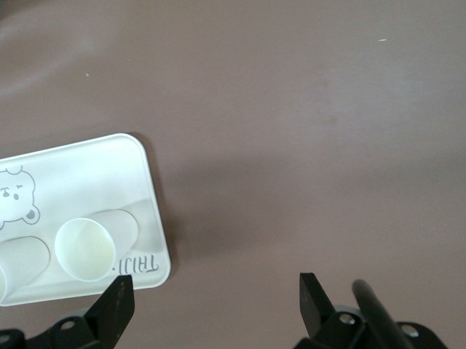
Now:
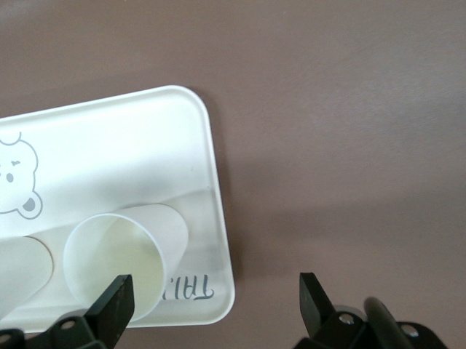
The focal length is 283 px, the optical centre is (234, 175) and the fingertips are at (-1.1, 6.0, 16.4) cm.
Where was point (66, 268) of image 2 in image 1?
[58, 256]
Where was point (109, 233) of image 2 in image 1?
[84, 230]
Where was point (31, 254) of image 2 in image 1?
[33, 249]
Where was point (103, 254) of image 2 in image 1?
[81, 244]
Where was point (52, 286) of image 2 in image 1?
[50, 268]
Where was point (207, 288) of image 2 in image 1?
[153, 263]
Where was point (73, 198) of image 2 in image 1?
[59, 208]
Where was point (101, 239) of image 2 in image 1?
[79, 235]
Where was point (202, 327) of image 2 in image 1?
[150, 289]
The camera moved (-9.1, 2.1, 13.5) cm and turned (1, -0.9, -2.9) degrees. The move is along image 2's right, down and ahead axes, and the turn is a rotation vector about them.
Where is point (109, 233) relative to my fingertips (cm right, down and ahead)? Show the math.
Match in image 1: (84, 230)
Lens distortion: small
Corrected for the turn = (84, 230) rotated by (-1, 0.9, 2.9) degrees = (86, 227)
Shift in x = 86 - 109 = -23 px
Pixels from centre = 86 - 234 = -148 px
Depth = (focal length * move right - pixels from centre * move ahead) / shift = (283 * (-9.1) - (-148) * 13.5) / (-23) = (-2575.3 - (-1998)) / (-23) = -577.3 / (-23) = 25.1 cm
Right of the camera = (x - centre x) * depth / focal length = (109 - 234) * 25.1 / 283 = -11.1 cm
Down from the camera = (y - centre y) * depth / focal length = (233 - 175) * 25.1 / 283 = 5.1 cm
From the fingertips = (right, down, depth) - fingertips = (-11.1, 5.1, 25.1) - (-1.1, 6.0, 16.4) = (-10.0, -0.9, 8.7) cm
If I closed now, would that point be between the fingertips? no
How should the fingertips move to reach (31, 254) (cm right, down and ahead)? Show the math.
Match in image 1: (33, 249)
Lens distortion: small, but there's too little parallax to triangulate reliably
Depth ≈ 28.6 cm
Right of the camera ≈ -20.8 cm
Down from the camera ≈ 8.1 cm
From the fingertips = (right, down, depth) - fingertips = (-20.8, 8.1, 28.6) - (-1.1, 6.0, 16.4) = (-19.7, 2.1, 12.2) cm
If I closed now, would that point be between the fingertips? no
